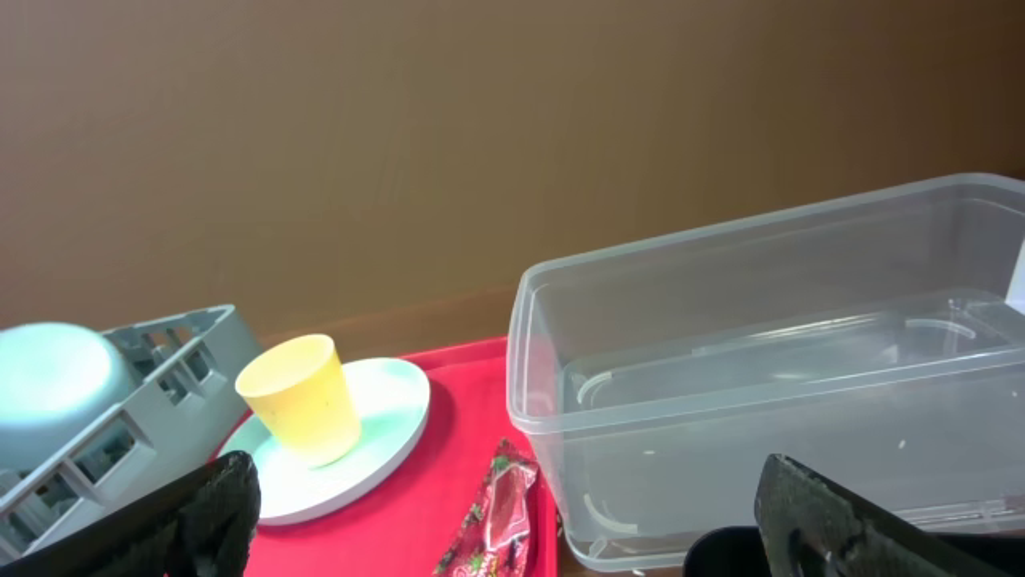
<question>Which side edge of the image is the cup not close to, left or right?
(a) right
(b) left</question>
<answer>a</answer>
<question>Which side of the image, right or left, is farther from the cup?
(a) right
(b) left</question>
<answer>a</answer>
